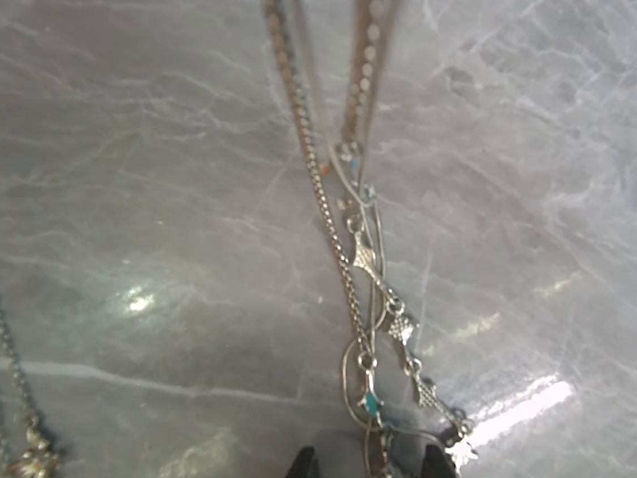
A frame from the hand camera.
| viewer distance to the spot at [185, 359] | 10.0 centimetres |
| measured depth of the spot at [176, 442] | 9.9 centimetres |
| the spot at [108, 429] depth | 10.0 centimetres |
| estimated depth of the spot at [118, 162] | 10.3 centimetres |
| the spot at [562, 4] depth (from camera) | 9.9 centimetres |
